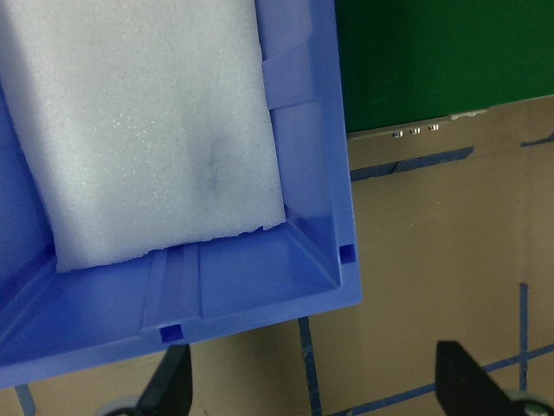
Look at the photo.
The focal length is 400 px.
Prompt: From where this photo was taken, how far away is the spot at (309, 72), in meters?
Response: ~0.193 meters

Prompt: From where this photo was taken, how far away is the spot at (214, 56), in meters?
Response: ~0.278 meters

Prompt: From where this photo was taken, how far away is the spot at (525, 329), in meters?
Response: ~0.435 meters

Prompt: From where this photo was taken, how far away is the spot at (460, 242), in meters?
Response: ~0.392 meters

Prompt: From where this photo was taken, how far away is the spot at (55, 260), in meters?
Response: ~0.285 meters

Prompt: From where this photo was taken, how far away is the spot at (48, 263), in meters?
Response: ~0.276 meters

